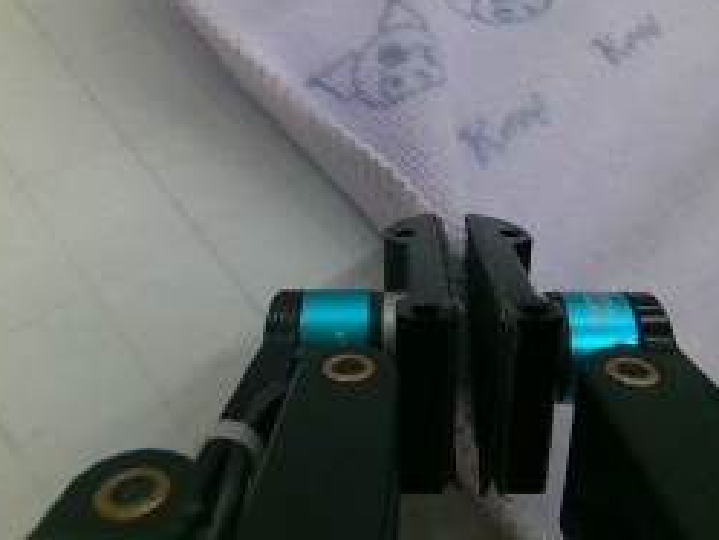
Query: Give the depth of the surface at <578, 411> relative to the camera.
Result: approx. 71 mm
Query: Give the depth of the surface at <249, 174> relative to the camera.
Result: approx. 123 mm
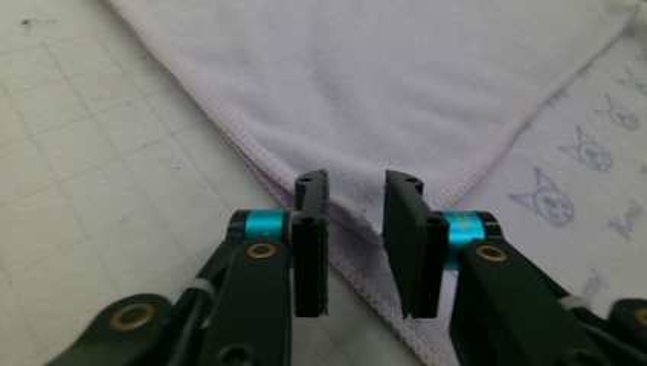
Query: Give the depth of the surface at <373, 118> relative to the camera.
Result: approx. 148 mm
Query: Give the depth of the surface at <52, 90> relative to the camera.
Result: approx. 126 mm
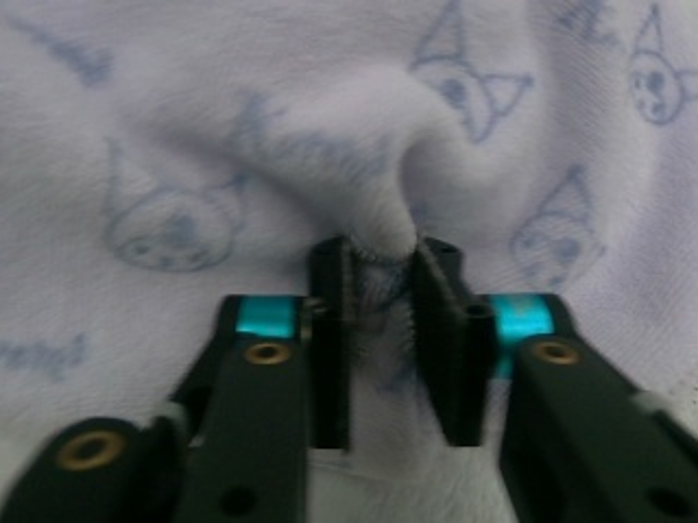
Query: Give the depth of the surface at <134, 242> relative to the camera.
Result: approx. 101 mm
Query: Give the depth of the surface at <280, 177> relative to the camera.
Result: approx. 100 mm
